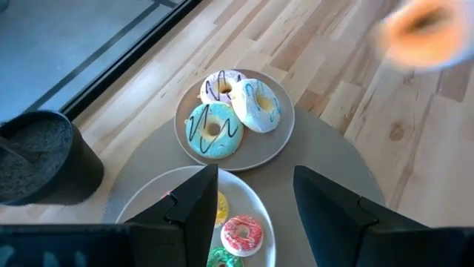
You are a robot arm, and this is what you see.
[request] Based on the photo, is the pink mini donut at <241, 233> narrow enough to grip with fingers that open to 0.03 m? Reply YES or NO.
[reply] NO
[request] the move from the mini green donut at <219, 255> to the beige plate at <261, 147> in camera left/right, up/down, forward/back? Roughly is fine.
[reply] right by 0.06 m, then up by 0.12 m, then forward by 0.08 m
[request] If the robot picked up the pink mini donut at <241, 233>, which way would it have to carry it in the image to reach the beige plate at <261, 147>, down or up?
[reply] up
